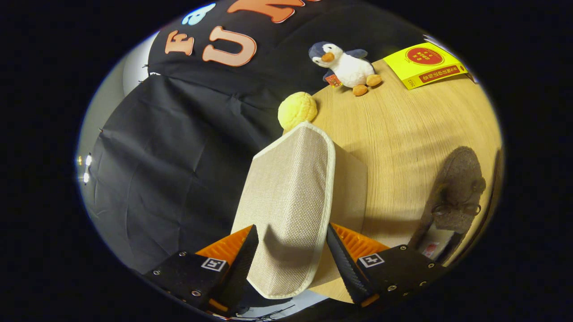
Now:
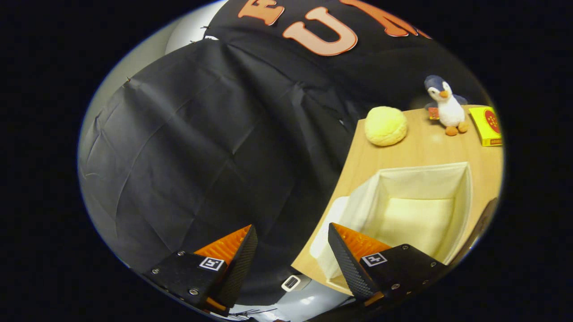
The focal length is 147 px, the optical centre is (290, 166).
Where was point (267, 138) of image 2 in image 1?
[218, 151]
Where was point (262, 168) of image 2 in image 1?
[220, 176]
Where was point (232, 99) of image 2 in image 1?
[182, 127]
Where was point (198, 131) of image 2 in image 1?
[165, 158]
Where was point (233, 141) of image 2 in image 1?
[191, 160]
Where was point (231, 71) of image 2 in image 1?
[177, 105]
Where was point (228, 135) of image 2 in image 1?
[187, 156]
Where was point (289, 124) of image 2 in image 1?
[233, 134]
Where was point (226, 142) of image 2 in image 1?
[186, 162]
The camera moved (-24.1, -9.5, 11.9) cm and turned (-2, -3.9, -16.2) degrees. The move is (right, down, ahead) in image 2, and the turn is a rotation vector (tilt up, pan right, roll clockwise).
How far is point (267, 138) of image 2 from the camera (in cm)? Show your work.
Same point in image 1: (218, 151)
Lens distortion: too large to triangulate
Depth by eye ≈ 80.6 cm
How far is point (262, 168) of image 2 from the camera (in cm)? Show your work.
Same point in image 1: (220, 176)
Lens distortion: too large to triangulate
Depth by eye ≈ 79.5 cm
